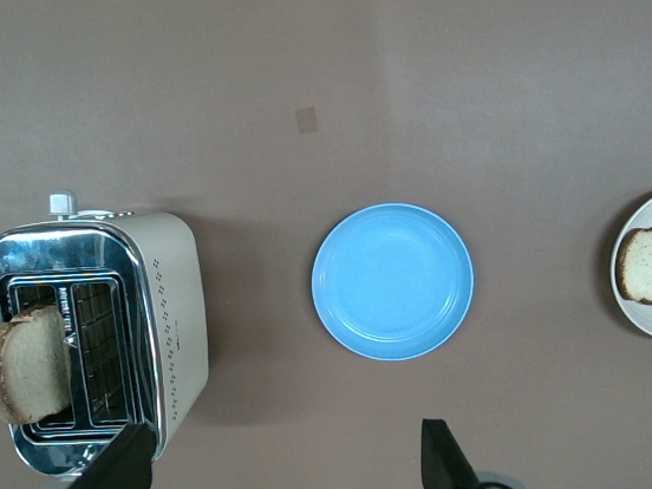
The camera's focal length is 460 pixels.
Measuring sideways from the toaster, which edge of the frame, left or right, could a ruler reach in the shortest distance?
Left.

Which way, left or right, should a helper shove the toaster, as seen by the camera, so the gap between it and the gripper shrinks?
Right.

